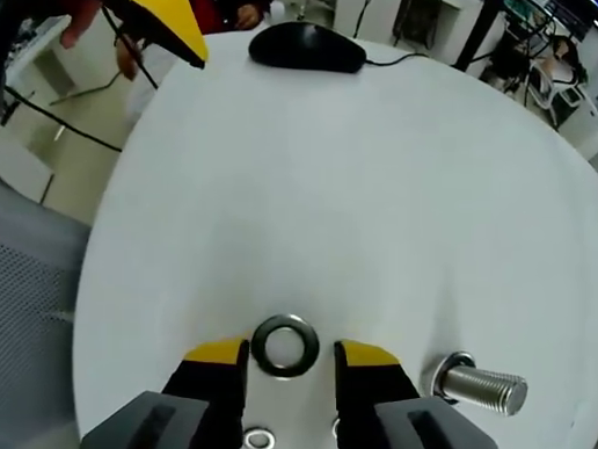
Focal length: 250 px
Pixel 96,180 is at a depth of 39.9in.
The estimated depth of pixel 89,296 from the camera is 4.7in.
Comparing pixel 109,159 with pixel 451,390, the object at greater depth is pixel 109,159.
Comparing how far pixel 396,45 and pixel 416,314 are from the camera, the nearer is pixel 416,314.
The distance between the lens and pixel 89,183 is 39.6in.
